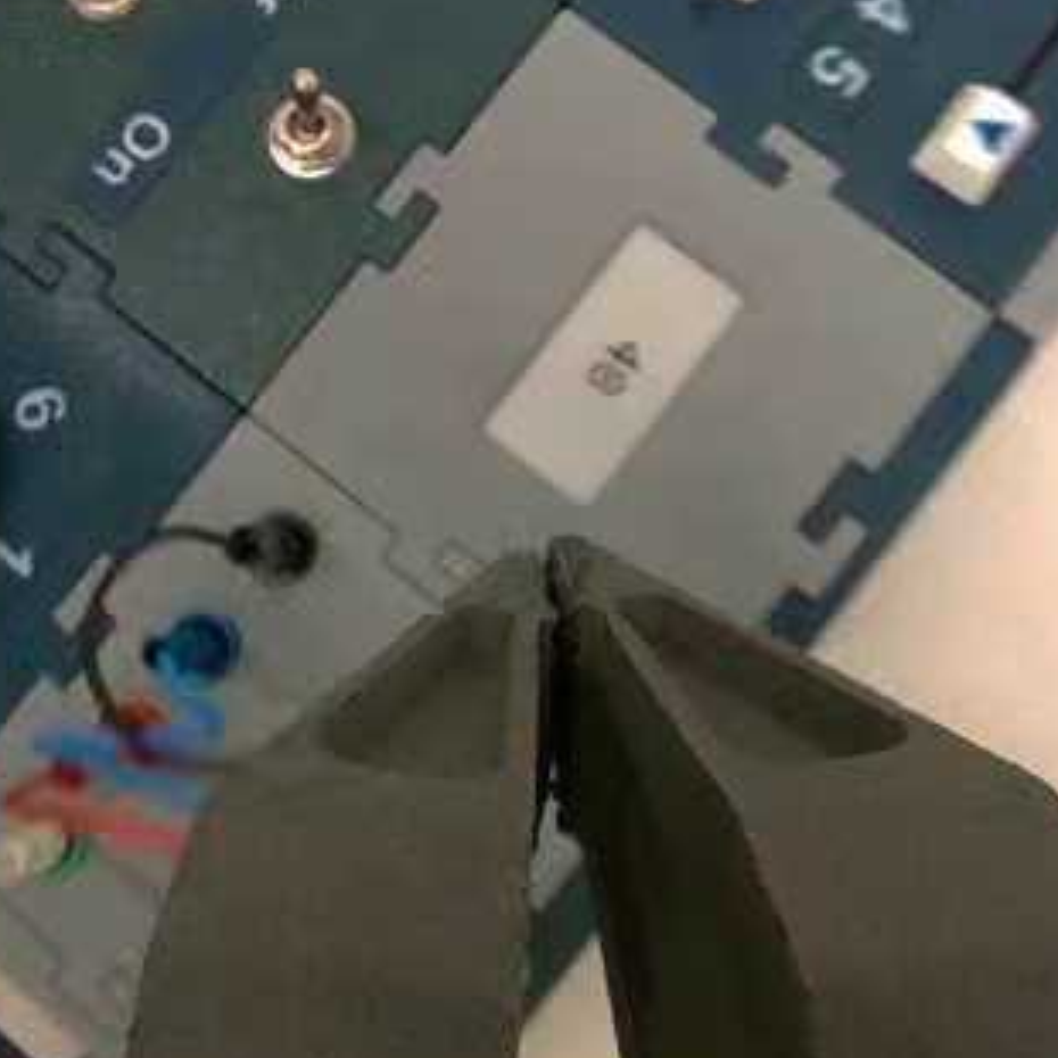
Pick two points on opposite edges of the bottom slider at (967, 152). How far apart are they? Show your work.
True span ≈ 1.9 cm
Opposite edges: (942, 187), (1008, 97)
Span in the image = √((1008 - 942)² + (187 - 97)²) = 112 px
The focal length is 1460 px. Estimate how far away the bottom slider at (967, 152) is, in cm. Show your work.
Depth = focal length × true span / span in the image = 1460 × 1.9 / 112 = 24.8 cm
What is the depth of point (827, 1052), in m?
0.07
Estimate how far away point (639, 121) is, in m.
0.28
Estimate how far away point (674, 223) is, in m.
0.27
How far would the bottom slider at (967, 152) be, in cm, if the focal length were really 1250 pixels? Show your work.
Depth = focal length × true span / span in the image = 1250 × 1.9 / 112 = 21.2 cm
